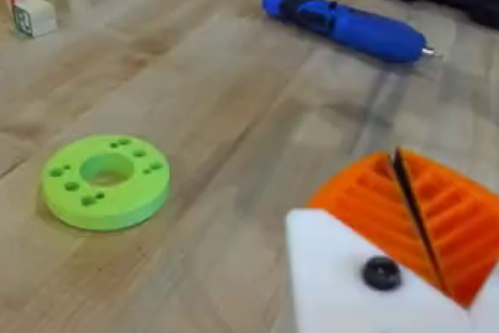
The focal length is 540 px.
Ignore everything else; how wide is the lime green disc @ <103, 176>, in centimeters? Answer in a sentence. The estimated width of the lime green disc @ <103, 176> is 8.6 cm.
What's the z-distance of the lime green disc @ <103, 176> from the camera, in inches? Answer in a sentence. The lime green disc @ <103, 176> has a depth from the camera of 15.9 in.
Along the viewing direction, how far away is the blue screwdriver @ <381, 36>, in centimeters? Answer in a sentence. From the viewpoint of this photo, the blue screwdriver @ <381, 36> is 60.3 cm away.
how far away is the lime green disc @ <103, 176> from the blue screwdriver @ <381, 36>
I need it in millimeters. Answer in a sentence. The segment joining the blue screwdriver @ <381, 36> and the lime green disc @ <103, 176> has a length of 353 mm.
